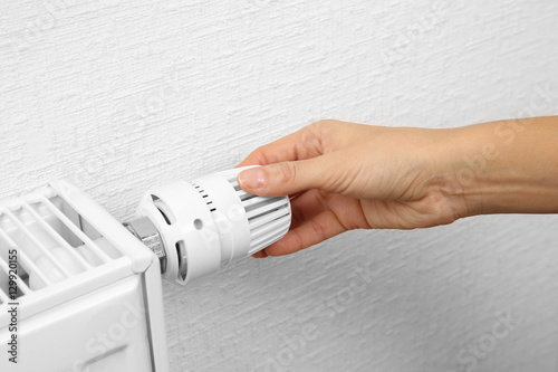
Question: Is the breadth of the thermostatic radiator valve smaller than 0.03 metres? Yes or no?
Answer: No.

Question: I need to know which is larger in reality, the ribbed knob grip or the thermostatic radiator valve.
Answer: The thermostatic radiator valve.

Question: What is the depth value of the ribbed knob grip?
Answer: 0.594 metres.

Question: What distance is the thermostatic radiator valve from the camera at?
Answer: 0.556 metres.

